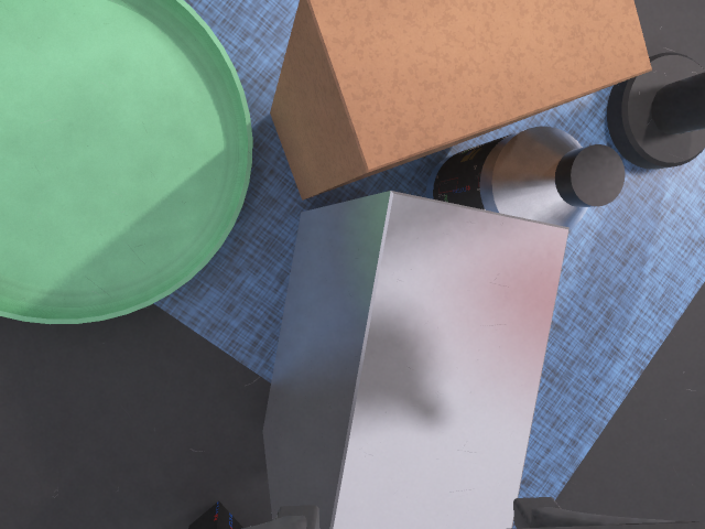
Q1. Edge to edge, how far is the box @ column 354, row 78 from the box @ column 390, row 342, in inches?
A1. 0.3

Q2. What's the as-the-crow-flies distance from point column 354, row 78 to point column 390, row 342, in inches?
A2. 3.6

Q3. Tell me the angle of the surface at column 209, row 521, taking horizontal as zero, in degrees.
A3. 90

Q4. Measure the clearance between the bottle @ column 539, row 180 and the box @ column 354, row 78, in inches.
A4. 0.2

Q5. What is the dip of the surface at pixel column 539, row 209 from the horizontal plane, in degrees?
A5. 58

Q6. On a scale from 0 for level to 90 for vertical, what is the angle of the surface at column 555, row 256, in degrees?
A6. 0

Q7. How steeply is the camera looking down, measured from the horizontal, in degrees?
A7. 77

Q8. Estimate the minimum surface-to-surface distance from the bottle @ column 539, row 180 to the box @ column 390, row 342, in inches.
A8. 1.6

